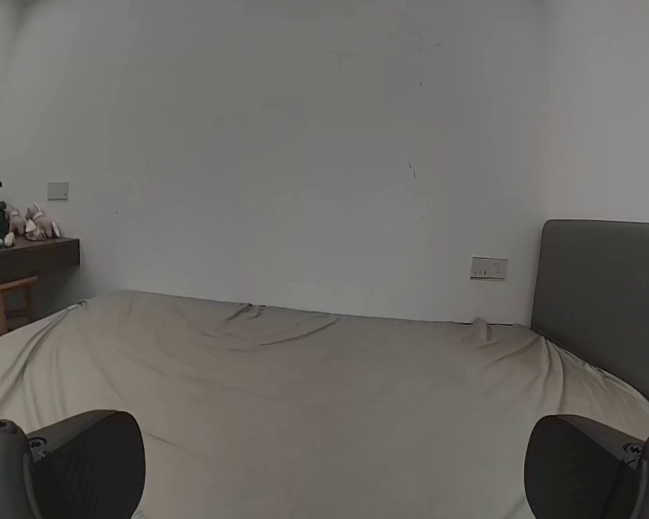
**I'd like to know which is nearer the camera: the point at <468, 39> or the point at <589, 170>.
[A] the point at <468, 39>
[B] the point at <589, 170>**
B

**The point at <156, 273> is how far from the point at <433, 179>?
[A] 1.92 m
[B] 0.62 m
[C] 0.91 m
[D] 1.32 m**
D

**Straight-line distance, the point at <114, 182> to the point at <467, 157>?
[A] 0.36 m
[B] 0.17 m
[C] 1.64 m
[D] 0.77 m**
C

